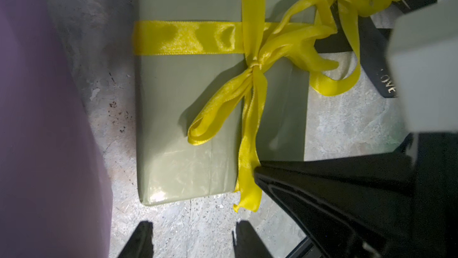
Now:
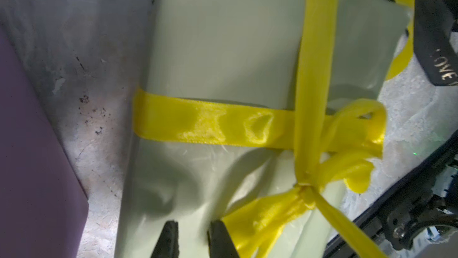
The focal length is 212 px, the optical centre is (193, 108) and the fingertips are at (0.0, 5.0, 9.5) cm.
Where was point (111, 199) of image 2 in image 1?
[129, 187]
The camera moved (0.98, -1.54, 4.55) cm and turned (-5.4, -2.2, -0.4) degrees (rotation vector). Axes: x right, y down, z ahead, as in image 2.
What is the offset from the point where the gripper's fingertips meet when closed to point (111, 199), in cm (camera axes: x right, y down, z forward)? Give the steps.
Same point in image 1: (129, 187)
Lens distortion: small
With the camera's turn undone = (129, 187) rotated by (5.4, 2.2, 0.4) degrees = (139, 164)
Shift in y = 164 - 199 = -35 px
Pixels from centre = 164 - 108 = 56 px
Depth = (focal length · move down - pixels from centre · move ahead) / shift = (212 · (-1.54) - 56 · 4.55) / (-35) = (-326.48 - 254.8) / (-35) = -581.28 / (-35) = 16.6 cm
Right of the camera ≈ -6.4 cm
Down from the camera ≈ 6.7 cm
From the fingertips = (right, down, depth) - fingertips = (-6.4, 6.7, 16.6) - (0.0, 5.0, 9.5) = (-6.4, 1.7, 7.1) cm
Would the fingertips close on that exact spot? no
